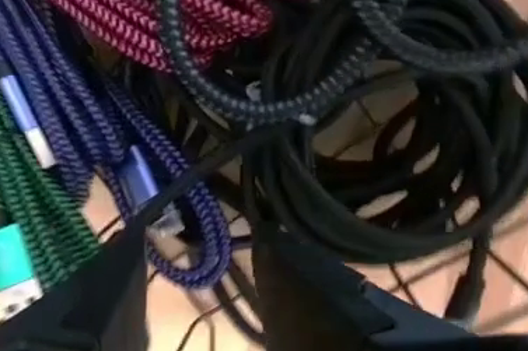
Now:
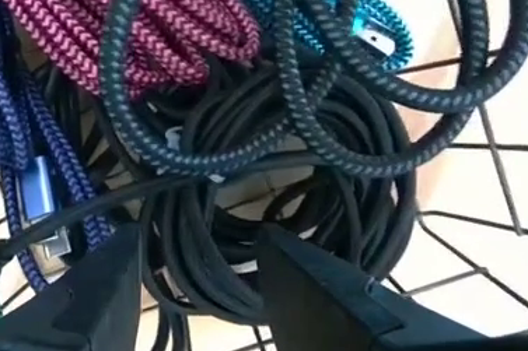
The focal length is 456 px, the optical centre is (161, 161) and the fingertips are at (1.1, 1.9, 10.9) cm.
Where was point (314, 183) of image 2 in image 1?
[422, 104]
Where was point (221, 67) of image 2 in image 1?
[287, 9]
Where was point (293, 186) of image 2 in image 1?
[399, 114]
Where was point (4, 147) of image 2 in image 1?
[99, 144]
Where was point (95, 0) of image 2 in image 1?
out of view
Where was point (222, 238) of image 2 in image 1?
[332, 183]
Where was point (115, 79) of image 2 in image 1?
[179, 46]
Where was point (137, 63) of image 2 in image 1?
[201, 31]
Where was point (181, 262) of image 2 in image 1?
[296, 216]
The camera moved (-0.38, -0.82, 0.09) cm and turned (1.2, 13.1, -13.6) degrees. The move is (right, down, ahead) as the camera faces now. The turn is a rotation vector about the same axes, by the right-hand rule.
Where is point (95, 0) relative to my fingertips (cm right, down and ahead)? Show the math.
Same point in image 1: out of view, so can't triangulate
Depth by eye ≈ 11.8 cm
Right of the camera = (x - centre x) · depth / focal length = (95 - 161) · 11.8 / 456 = -1.7 cm
Down from the camera = (y - centre y) · depth / focal length = (0 - 161) · 11.8 / 456 = -4.2 cm
Offset = (right, down, depth) - fingertips = (-1.7, -4.2, 11.8) - (1.1, 1.9, 10.9) = (-2.8, -6.1, 0.9) cm
Is that point where the fingertips would close? no
